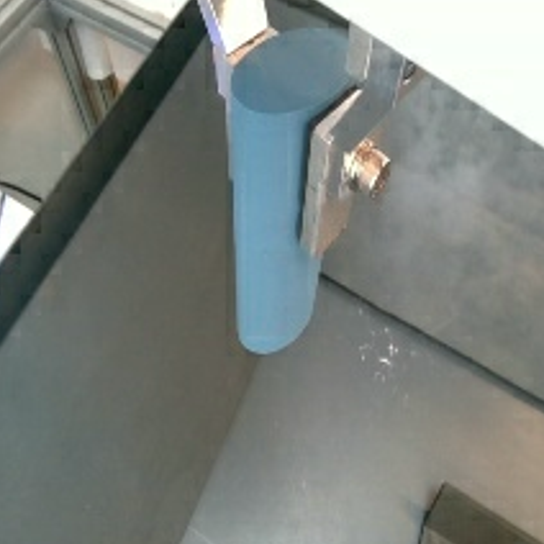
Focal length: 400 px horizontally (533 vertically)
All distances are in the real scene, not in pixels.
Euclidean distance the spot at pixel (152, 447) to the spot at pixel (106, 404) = 55mm.
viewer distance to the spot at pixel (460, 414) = 441mm.
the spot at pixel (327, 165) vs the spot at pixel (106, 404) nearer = The spot at pixel (327, 165).
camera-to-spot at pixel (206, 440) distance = 394mm.
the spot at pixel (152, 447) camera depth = 351mm.
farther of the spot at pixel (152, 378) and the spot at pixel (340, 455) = The spot at pixel (340, 455).
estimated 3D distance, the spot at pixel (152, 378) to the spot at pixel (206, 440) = 80mm.
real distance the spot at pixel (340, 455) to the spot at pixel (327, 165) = 346mm.
